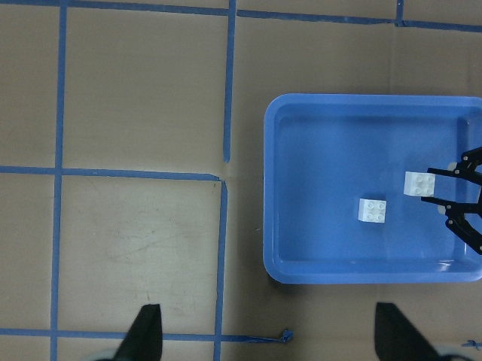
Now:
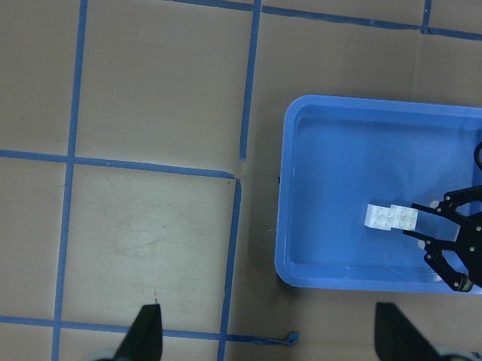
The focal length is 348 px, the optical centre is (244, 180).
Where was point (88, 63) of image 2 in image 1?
[70, 76]
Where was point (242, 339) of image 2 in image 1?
[236, 339]
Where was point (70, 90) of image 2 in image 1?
[54, 103]
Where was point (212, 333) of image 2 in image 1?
[206, 334]
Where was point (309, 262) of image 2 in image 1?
[299, 259]
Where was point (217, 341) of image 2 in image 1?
[212, 342]
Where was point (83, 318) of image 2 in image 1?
[79, 326]
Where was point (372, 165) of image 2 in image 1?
[355, 160]
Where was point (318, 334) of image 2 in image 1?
[312, 330]
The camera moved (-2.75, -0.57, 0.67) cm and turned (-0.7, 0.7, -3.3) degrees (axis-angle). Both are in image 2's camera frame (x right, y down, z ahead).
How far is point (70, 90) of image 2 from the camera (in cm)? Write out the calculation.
Match in image 1: (54, 103)
Lens distortion: small
Corrected for the turn = (54, 103) rotated by (0.7, -0.7, 3.3) degrees = (53, 87)
Disparity in x = 53 - 70 = -17 px
Pixels from centre = 53 - 244 = -191 px
Depth = (focal length * move right - pixels from centre * move ahead) / disparity = (348 * (-2.75) - (-191) * 0.67) / (-17) = (-957 - (-127.97)) / (-17) = -829.03 / (-17) = 48.8 cm
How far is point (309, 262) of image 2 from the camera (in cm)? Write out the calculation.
Match in image 1: (299, 259)
Lens distortion: small
Corrected for the turn = (299, 259) rotated by (0.7, -0.7, 3.3) degrees = (290, 257)
Disparity in x = 290 - 309 = -19 px
Pixels from centre = 290 - 244 = 46 px
Depth = (focal length * move right - pixels from centre * move ahead) / disparity = (348 * (-2.75) - 46 * 0.67) / (-19) = (-957 - 30.82) / (-19) = -987.82 / (-19) = 52.0 cm
